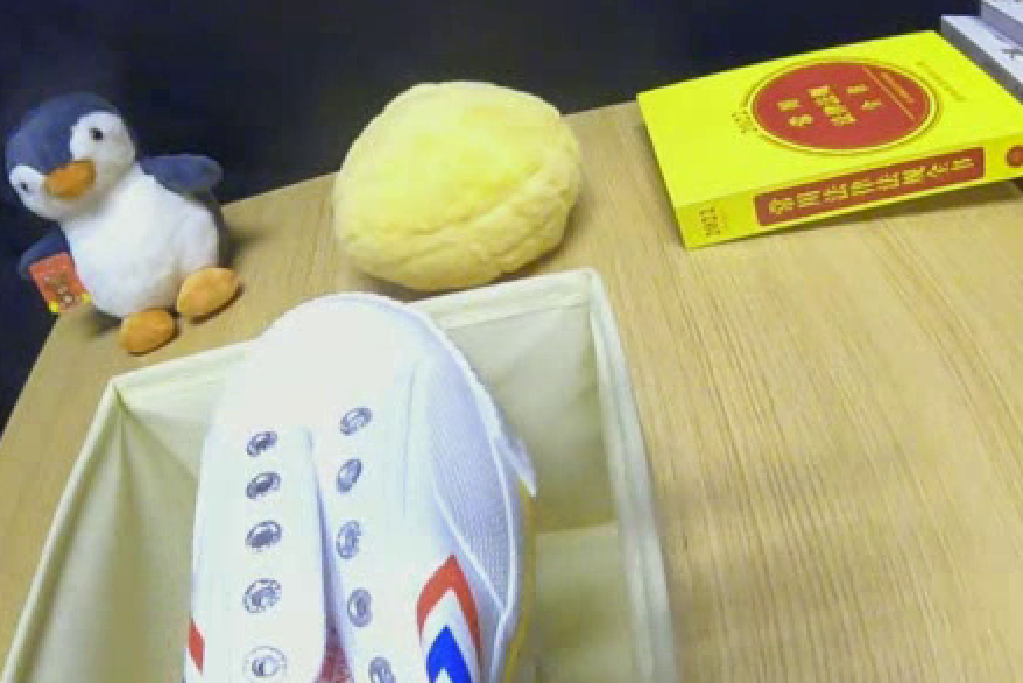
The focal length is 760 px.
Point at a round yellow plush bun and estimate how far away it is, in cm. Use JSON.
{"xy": [457, 185], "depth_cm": 44.2}
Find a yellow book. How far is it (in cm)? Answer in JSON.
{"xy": [840, 136], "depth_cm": 43.4}
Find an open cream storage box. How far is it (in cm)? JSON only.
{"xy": [54, 649], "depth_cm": 23.5}
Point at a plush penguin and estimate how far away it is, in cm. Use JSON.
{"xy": [120, 217], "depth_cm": 52.1}
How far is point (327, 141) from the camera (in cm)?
71.7
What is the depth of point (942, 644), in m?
0.267
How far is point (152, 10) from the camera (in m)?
0.606
